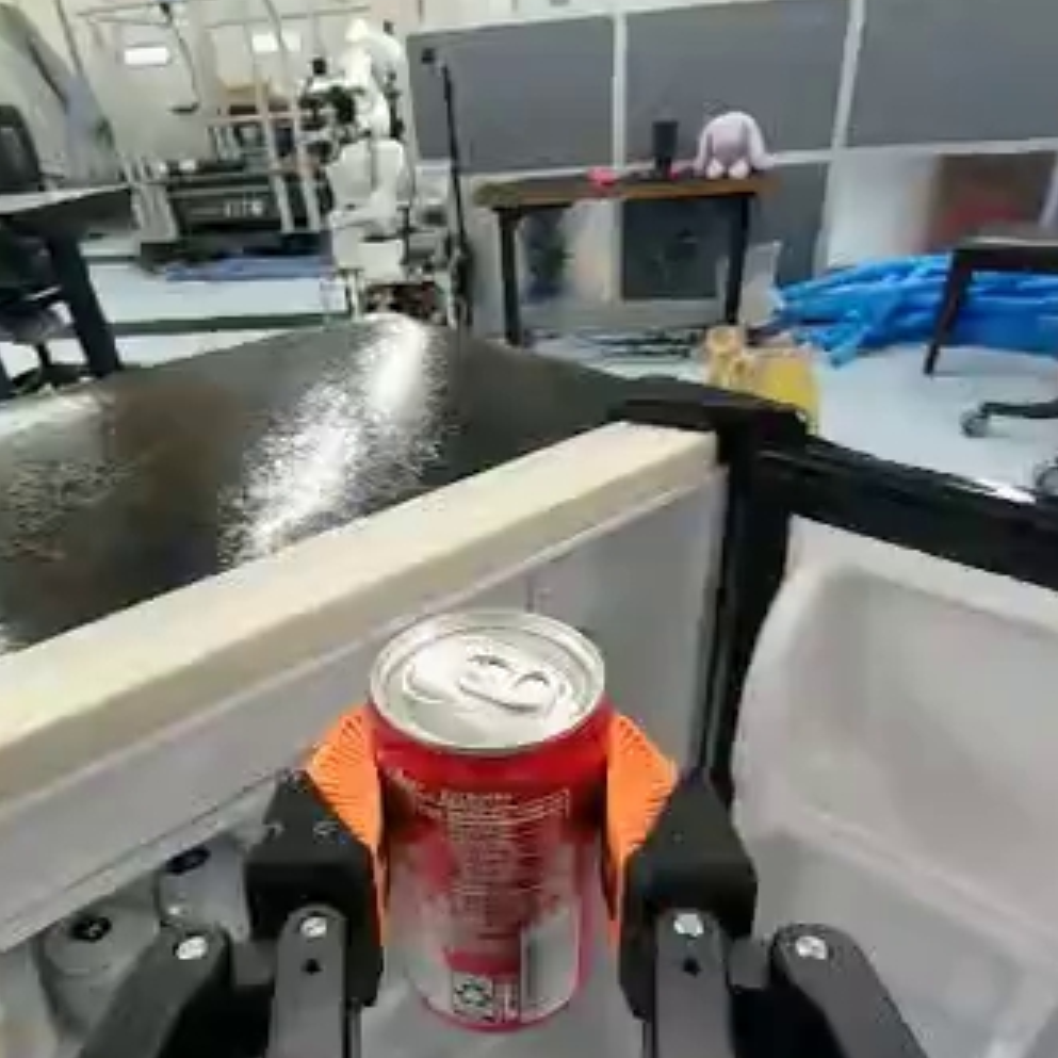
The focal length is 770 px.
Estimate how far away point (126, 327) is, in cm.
423.7
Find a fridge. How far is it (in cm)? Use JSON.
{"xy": [989, 717], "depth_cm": 34.5}
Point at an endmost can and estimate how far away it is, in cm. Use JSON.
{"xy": [490, 698], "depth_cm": 16.8}
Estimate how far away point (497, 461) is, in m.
0.38
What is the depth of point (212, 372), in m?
0.55
